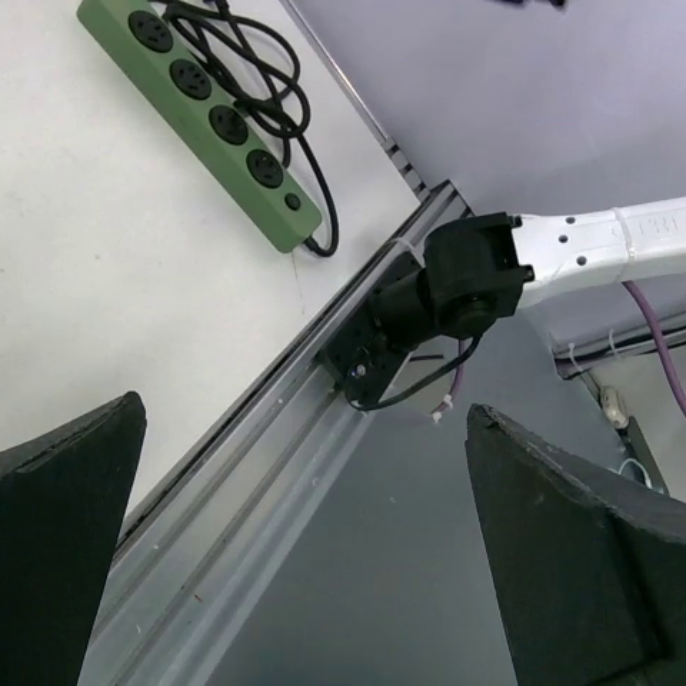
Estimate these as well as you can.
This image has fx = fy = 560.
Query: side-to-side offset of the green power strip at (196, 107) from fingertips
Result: 10.2 cm to the left
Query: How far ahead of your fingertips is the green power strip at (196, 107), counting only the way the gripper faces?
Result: approx. 34.5 cm
